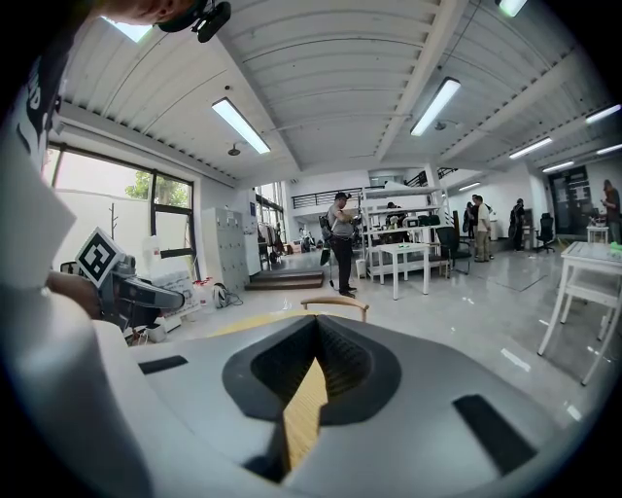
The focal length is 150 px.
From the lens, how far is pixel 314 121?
178.9cm

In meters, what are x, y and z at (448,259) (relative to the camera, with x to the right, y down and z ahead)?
(2.505, 0.254, 2.200)

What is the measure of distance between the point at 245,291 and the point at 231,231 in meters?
1.425

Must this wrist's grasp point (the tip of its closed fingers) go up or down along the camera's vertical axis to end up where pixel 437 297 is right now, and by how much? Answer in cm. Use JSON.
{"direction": "down", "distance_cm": 70.1}

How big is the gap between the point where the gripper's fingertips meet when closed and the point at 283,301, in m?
2.642

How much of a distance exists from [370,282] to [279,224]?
146.39 inches

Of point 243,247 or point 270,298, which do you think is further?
point 243,247

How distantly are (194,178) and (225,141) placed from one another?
3.943 feet

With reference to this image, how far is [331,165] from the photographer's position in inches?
133.63

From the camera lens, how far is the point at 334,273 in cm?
375.2

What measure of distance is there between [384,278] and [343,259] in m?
1.248

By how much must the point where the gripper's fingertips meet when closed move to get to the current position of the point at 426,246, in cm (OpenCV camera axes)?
(161.0, -4.2, 172.9)

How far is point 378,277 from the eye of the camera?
10.008 ft

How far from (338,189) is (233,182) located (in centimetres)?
344.4

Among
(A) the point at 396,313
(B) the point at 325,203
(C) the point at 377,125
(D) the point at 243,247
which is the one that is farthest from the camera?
(B) the point at 325,203

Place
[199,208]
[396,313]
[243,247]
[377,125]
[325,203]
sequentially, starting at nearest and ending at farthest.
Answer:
1. [396,313]
2. [377,125]
3. [199,208]
4. [243,247]
5. [325,203]

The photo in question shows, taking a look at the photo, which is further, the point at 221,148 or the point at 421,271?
the point at 421,271

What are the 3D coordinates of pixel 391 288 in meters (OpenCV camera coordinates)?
(1.344, 0.760, 2.391)

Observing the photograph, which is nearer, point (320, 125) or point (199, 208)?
point (320, 125)

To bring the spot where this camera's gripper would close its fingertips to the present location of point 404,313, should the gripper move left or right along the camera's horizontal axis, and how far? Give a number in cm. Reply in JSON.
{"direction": "right", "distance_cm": 111.2}

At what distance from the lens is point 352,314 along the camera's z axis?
1.812 metres

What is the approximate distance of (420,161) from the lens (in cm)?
299.8

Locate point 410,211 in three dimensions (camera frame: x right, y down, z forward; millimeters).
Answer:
(2123, -768, 2906)

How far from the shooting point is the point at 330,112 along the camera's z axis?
179.3cm

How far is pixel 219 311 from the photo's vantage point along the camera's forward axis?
6.999 feet

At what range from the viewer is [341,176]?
16.264 ft

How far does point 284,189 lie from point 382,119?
3977 mm
